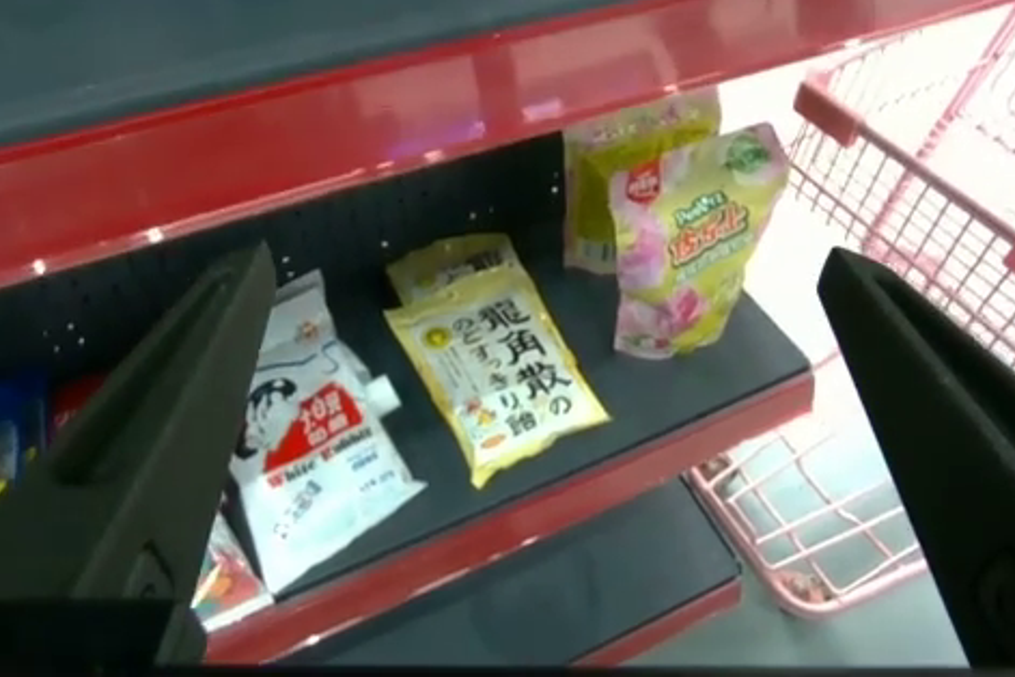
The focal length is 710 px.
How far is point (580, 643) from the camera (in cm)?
86.9
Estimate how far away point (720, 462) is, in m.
1.033
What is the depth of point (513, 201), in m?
0.748
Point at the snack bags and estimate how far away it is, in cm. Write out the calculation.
Pixel: (496, 387)
Edges: (433, 399), (559, 333)
Apparent span = sqrt((559 - 433)^2 + (399 - 333)^2) = 142 px
Physical span: about 13.1 cm
Depth = focal length * physical span / apparent span = 710 * 13.1 / 142 = 65.5 cm
